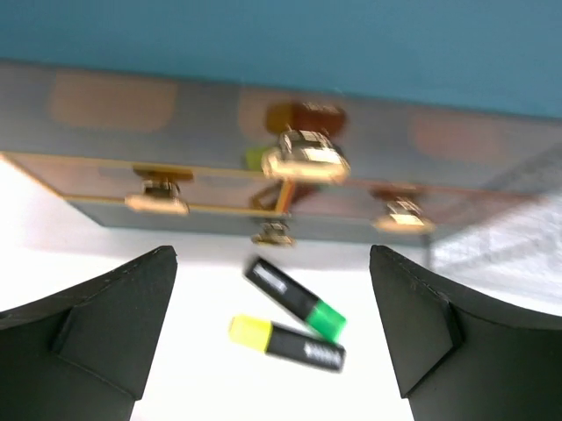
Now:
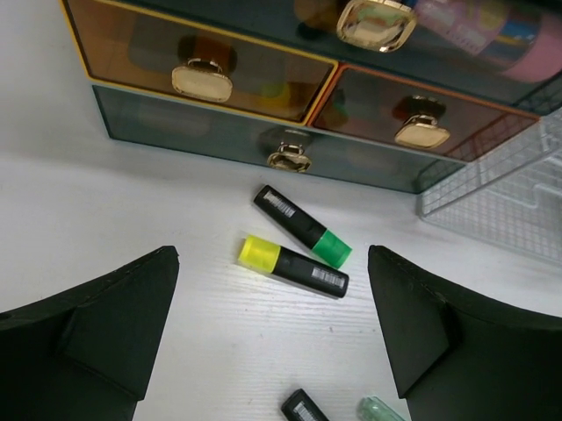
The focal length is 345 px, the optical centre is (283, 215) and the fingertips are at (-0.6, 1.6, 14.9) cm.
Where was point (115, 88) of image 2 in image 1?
[86, 201]
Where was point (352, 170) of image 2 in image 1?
[346, 233]
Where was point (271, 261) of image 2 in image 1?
[262, 341]
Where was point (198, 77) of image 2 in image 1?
[150, 200]
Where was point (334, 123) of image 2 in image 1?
[310, 206]
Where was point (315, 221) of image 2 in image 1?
[308, 291]
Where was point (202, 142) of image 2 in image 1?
[187, 224]
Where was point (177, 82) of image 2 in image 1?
[134, 204]
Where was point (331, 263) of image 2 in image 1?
[325, 334]
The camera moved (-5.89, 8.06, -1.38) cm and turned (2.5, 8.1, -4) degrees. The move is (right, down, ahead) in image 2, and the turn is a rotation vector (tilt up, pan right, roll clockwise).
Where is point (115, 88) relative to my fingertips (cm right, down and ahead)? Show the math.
Same point in image 1: (86, 201)
Lens distortion: small
Corrected for the turn = (86, 201) rotated by (-2.5, -8.1, 4) degrees = (17, 199)
Shift in y = 199 − 88 = 111 px
Pixels from centre = 199 − 215 = -16 px
Depth = (focal length × move down − pixels from centre × move ahead) ÷ shift = (345 × 8.06 − (-16) × (-1.38)) ÷ 111 = (2780.7 − 22.08) ÷ 111 = 2758.62 ÷ 111 = 24.9 cm
Right of the camera ≈ -12.3 cm
Down from the camera ≈ -9.3 cm
Offset = (right, down, depth) − fingertips = (-12.3, -9.3, 24.9) − (-0.6, 1.6, 14.9) = (-11.7, -10.9, 10.0) cm
Would the fingertips close on that exact spot? no
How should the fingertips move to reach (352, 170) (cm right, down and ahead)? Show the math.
Same point in image 1: (346, 233)
Lens distortion: small
Corrected for the turn = (346, 233) rotated by (-2.5, -8.1, 4) degrees = (295, 250)
Shift in y = 250 − 170 = 80 px
Pixels from centre = 250 − 215 = 35 px
Depth = (focal length × move down − pixels from centre × move ahead) ÷ shift = (345 × 8.06 − 35 × (-1.38)) ÷ 80 = (2780.7 − (-48.3)) ÷ 80 = 2829 ÷ 80 = 35.4 cm
Right of the camera = (x − centre x) × depth ÷ focal length = (352 − 283) × 35.4 ÷ 345 = 7.1 cm
Down from the camera = (y − centre y) × depth ÷ focal length = (170 − 215) × 35.4 ÷ 345 = -4.6 cm
Offset = (right, down, depth) − fingertips = (7.1, -4.6, 35.4) − (-0.6, 1.6, 14.9) = (7.7, -6.2, 20.5) cm
Would the fingertips close on that exact spot? no
